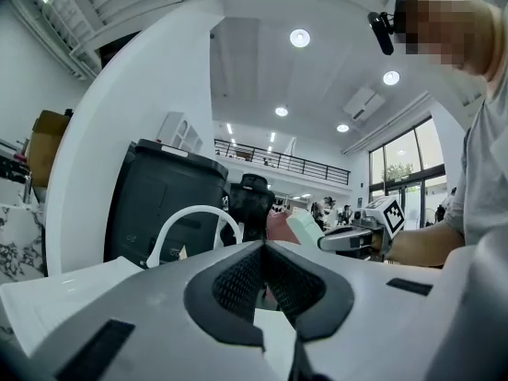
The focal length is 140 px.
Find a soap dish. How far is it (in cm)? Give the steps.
Pixel: (303, 228)
Edge pixels: (295, 235), (315, 222)
Size in pixels = √((315 − 295)² + (235 − 222)²) = 24 px
True size ≈ 4.7 cm
Distance from the camera = focal length × true size / size in pixels = 140 × 4.7 / 24 = 27.4 cm
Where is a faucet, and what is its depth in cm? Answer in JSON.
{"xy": [190, 210], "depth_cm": 29.8}
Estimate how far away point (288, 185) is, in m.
6.65
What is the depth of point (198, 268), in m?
0.06
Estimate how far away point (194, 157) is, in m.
0.60
